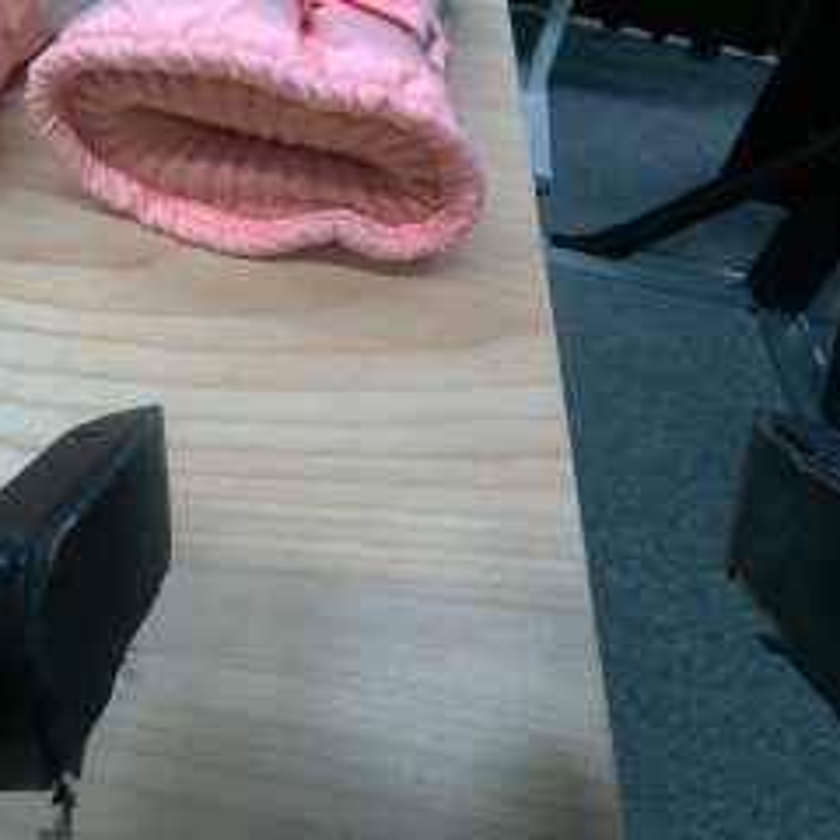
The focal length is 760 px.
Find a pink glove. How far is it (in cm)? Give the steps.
Pixel: (246, 117)
Opposite edges: (43, 129), (460, 129)
Apparent size = 460 - 43 = 417 px
Actual size: about 9.1 cm
Distance from the camera = focal length * actual size / apparent size = 760 * 9.1 / 417 = 16.6 cm
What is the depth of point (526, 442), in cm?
15.8
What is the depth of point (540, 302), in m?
0.190
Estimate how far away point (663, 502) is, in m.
0.941
